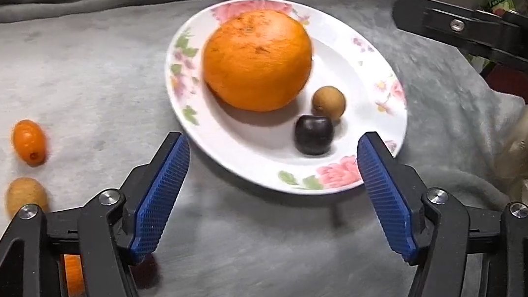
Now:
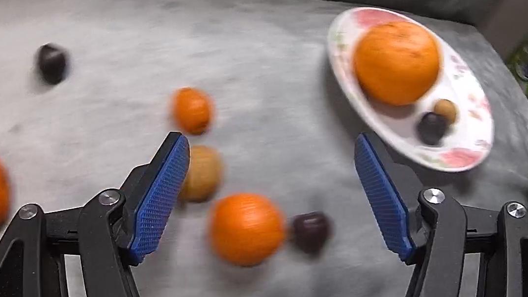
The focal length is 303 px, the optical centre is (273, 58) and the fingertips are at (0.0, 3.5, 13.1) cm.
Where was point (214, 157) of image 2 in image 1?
[31, 189]
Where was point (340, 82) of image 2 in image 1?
[170, 96]
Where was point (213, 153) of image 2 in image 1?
[31, 185]
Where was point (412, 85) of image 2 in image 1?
[264, 87]
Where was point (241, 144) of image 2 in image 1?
[72, 173]
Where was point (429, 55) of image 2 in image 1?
[282, 47]
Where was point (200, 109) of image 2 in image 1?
[31, 140]
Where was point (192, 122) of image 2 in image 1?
[27, 154]
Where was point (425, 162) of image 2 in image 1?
[287, 184]
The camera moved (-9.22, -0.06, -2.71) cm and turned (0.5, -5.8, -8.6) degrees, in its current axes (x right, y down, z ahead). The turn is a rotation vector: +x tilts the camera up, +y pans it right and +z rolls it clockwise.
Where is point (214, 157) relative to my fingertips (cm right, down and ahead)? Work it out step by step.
In image 1: (31, 189)
Lens distortion: too large to triangulate
Depth by eye ≈ 14.7 cm
Right of the camera ≈ -3.0 cm
Down from the camera ≈ 5.1 cm
Offset = (right, down, depth) - fingertips = (-3.0, 5.1, 14.7) - (0.0, 3.5, 13.1) = (-3.0, 1.6, 1.6) cm
Between the fingers? no
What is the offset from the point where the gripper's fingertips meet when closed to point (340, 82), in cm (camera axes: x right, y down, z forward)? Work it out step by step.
In image 1: (170, 96)
Lens distortion: small
Without the rotation = (170, 96) rotated by (-0.5, 5.8, 8.6) degrees = (198, 84)
Disparity in x = 198 - 340 = -142 px
Pixels from centre = 198 - 273 = -75 px
Depth = (focal length · move right - pixels from centre · move ahead) / disparity = (303 · (-9.22) - (-75) · (-2.71)) / (-142) = (-2793.66 - 203.25) / (-142) = -2996.91 / (-142) = 21.1 cm
Right of the camera = (x - centre x) · depth / focal length = (340 - 273) · 21.1 / 303 = 4.7 cm
Down from the camera = (y - centre y) · depth / focal length = (82 - 58) · 21.1 / 303 = 1.7 cm
Offset = (right, down, depth) - fingertips = (4.7, 1.7, 21.1) - (0.0, 3.5, 13.1) = (4.7, -1.8, 8.0) cm
Between the fingers? no
